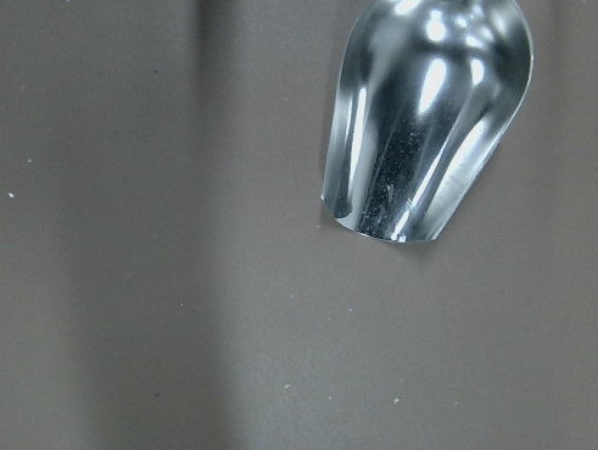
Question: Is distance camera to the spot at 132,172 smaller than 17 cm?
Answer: No.

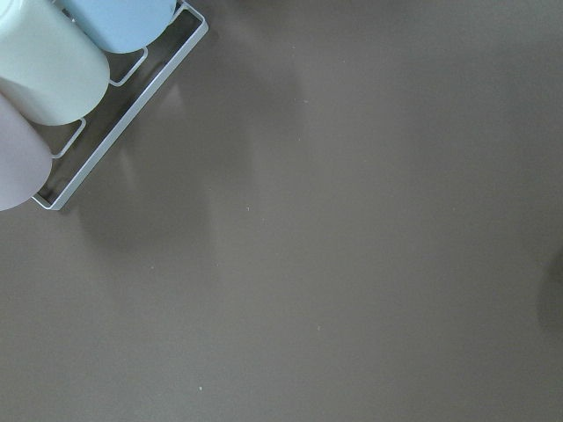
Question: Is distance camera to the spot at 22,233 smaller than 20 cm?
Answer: No.

